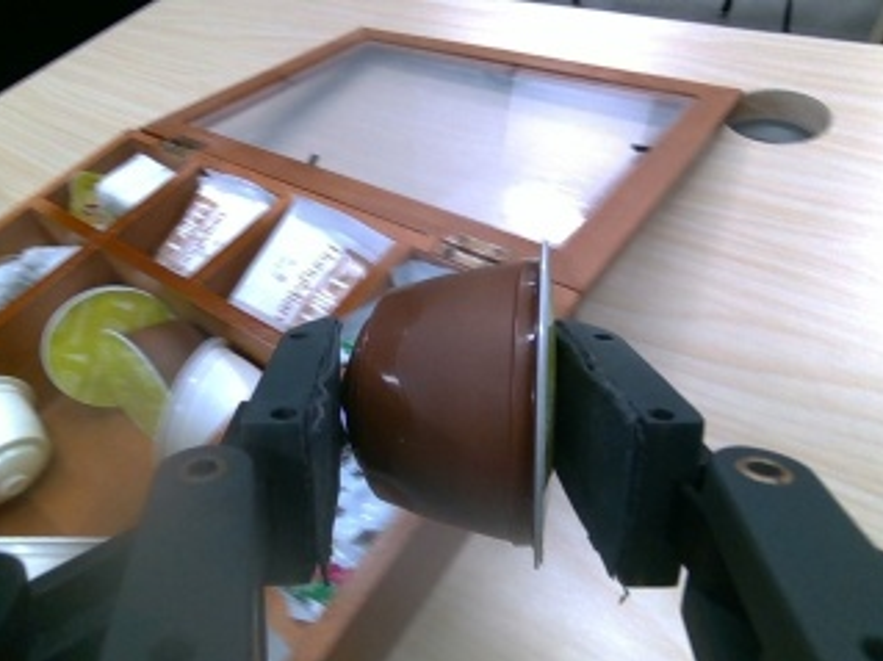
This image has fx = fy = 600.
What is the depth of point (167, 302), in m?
0.247
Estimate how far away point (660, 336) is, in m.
0.241
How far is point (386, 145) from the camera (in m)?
0.353
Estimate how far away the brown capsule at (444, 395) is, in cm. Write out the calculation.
Real span ≈ 3.0 cm
Edge pixels: (346, 392), (534, 399)
Apparent span = sqrt((534 - 346)^2 + (399 - 392)^2) = 188 px
Depth = focal length * real span / apparent span = 600 * 3.0 / 188 = 9.6 cm
